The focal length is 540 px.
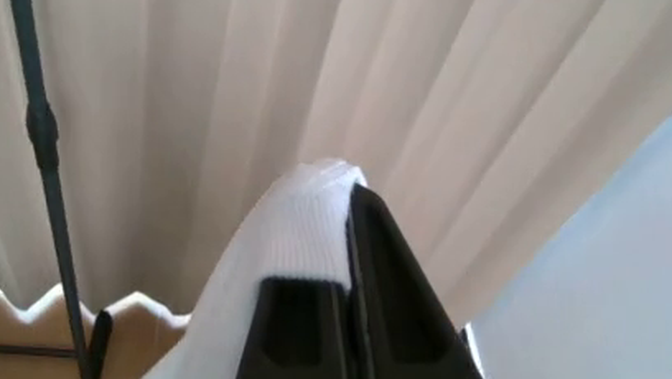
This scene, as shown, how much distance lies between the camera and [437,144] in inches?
38.27

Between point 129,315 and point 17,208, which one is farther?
point 129,315

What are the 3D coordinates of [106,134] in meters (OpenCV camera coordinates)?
(-0.399, -0.096, 0.913)

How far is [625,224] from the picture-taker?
1.035m

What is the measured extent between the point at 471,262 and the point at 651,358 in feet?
1.398

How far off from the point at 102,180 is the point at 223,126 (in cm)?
27.4

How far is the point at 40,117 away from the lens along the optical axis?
597mm

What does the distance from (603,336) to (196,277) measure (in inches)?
33.72

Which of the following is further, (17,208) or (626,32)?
(17,208)

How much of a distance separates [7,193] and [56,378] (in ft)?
1.538

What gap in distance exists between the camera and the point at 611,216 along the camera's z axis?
106.9cm

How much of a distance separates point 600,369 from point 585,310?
11.7 cm

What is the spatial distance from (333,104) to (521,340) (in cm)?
76.9

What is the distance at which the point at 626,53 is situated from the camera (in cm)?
87.2

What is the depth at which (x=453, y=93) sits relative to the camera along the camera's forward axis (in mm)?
889

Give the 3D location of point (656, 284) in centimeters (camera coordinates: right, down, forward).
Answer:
(54.5, 16.3, 94.9)

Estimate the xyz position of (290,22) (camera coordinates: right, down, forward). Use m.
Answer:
(-0.066, -0.241, 0.792)

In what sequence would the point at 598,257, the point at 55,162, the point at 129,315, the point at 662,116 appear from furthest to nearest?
1. the point at 129,315
2. the point at 598,257
3. the point at 662,116
4. the point at 55,162

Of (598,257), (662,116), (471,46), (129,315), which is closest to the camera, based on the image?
(471,46)

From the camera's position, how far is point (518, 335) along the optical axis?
128.4cm

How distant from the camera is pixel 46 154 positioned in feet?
2.106

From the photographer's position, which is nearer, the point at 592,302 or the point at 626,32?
the point at 626,32

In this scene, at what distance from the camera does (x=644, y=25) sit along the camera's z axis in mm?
837
